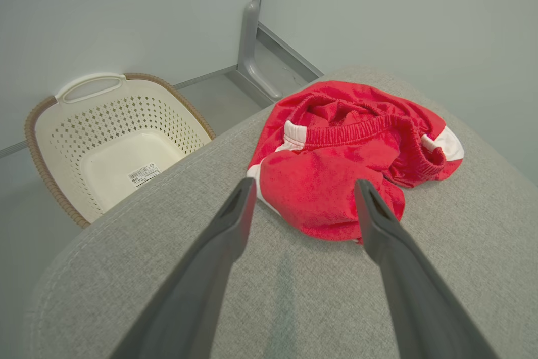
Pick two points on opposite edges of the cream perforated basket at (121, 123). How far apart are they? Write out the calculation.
Real size ~ 26.5 cm
Opposite edges: (43, 178), (173, 88)
Apparent size = sqrt((173 - 43)**2 + (178 - 88)**2) = 158 px
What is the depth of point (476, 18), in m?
0.494
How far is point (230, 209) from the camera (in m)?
0.087
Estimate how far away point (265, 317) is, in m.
0.162
